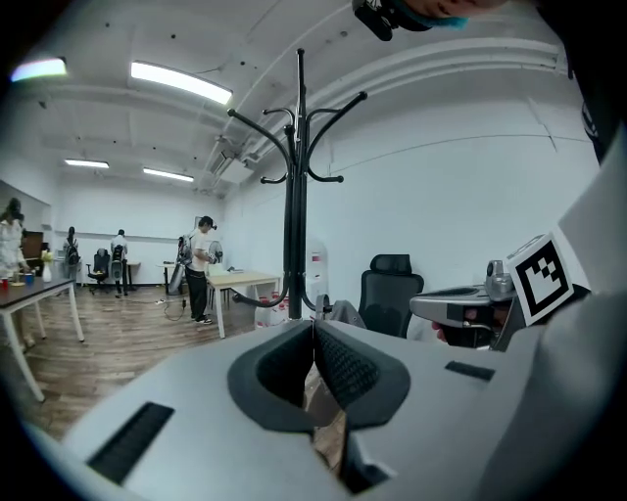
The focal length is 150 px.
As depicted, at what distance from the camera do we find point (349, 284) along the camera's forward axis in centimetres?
159.9

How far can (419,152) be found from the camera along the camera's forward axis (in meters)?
1.111

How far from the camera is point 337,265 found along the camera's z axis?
1.714 m

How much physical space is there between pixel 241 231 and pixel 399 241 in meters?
3.568

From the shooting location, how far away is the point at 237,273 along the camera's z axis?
8.547 feet

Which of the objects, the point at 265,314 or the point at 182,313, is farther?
the point at 182,313

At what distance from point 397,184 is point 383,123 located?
2.769ft

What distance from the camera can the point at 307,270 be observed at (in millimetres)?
1668

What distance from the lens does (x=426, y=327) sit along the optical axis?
1.025m

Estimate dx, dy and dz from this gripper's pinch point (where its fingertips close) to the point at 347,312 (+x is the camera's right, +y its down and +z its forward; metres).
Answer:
(0.052, 0.059, 0.133)

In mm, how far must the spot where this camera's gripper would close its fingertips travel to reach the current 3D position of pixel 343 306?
158

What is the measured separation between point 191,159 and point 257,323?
14.180ft

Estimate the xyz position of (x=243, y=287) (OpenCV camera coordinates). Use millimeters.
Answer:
(-1752, 987, 3503)

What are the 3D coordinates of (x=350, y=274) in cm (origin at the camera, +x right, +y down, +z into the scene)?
(41.4, 28.9, 159.5)

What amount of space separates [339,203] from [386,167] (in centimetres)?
65.9

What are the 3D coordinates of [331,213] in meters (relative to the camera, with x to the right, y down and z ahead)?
(0.234, -0.429, 1.799)

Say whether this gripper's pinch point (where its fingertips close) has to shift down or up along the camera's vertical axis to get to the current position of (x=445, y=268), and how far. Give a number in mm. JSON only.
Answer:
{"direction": "down", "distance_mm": 115}

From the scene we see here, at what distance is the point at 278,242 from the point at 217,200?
13.093 ft

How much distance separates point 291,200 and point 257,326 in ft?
6.667

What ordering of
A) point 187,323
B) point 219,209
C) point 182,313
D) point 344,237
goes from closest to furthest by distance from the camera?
point 344,237 < point 187,323 < point 182,313 < point 219,209

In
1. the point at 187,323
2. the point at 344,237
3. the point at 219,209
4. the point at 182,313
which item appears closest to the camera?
the point at 344,237

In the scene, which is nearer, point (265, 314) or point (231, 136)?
point (265, 314)

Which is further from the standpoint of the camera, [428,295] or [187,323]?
[187,323]

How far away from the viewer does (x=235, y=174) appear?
3091 mm

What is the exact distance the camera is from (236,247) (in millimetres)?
3810

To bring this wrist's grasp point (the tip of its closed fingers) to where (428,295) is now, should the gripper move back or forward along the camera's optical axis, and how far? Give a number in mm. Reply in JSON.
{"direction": "forward", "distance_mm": 60}

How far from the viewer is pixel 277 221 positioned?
2.566 meters
